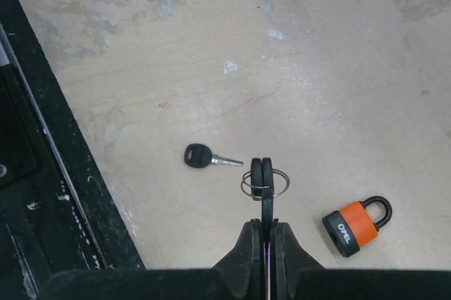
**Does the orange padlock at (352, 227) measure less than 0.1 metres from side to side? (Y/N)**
Y.

